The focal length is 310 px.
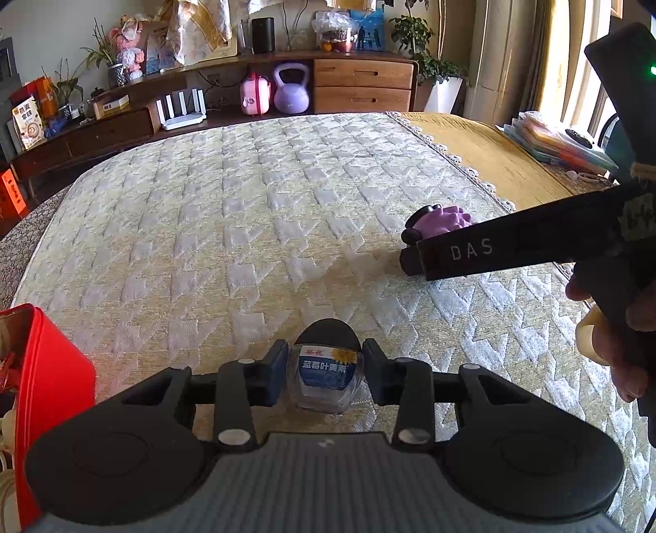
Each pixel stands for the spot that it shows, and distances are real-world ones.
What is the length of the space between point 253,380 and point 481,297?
0.17 metres

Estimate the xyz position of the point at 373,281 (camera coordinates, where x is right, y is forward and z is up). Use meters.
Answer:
(0.033, 0.208, -0.006)

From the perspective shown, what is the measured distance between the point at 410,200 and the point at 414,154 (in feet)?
0.35

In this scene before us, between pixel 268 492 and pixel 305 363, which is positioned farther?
pixel 305 363

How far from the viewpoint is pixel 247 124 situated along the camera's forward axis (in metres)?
0.42

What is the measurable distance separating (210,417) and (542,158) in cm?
56.0

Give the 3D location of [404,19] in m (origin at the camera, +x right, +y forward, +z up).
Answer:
(0.428, 1.180, 1.356)

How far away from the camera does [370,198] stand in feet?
0.92

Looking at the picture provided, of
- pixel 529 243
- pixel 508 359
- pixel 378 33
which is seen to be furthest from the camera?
pixel 378 33

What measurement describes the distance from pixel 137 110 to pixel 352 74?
3.575ft

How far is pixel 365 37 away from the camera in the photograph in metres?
1.33

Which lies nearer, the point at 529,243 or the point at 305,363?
the point at 529,243

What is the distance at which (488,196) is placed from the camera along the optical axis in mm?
294

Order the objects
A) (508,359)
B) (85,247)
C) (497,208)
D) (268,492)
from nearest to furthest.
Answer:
1. (268,492)
2. (508,359)
3. (85,247)
4. (497,208)

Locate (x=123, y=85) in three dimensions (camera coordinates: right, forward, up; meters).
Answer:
(-1.068, 1.138, 0.995)

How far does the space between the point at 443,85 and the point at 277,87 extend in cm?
85.5

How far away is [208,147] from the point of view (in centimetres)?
36.7

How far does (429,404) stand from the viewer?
0.234ft

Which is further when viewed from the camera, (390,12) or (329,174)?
(390,12)

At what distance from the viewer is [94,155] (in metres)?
1.27

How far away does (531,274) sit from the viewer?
8.41 inches

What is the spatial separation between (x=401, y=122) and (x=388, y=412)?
434 millimetres

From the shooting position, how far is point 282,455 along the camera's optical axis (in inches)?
2.14
